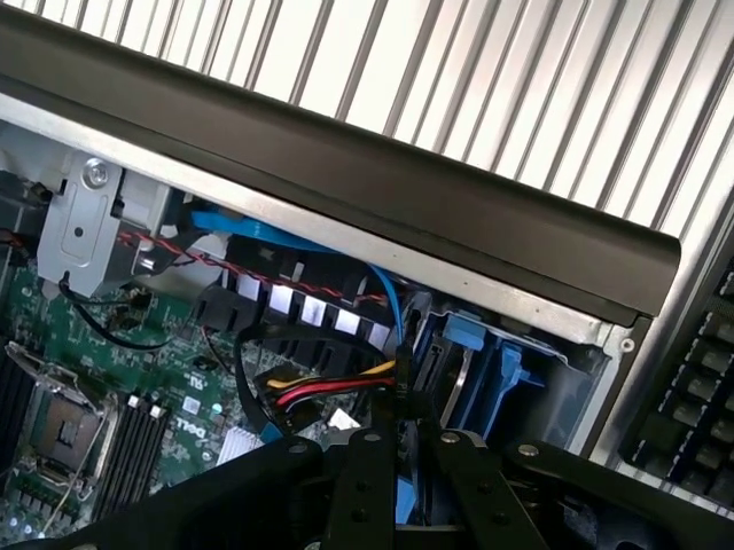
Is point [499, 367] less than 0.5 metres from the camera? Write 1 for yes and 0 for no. 1
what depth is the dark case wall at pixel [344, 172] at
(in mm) I'd estimate 173 millimetres.
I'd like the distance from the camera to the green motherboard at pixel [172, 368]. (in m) Roughly 0.359 metres.
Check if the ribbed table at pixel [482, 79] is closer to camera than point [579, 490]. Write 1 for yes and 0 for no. 0
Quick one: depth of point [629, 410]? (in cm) About 32.1 centimetres.
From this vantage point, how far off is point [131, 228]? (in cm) About 27.2 centimetres from the camera.
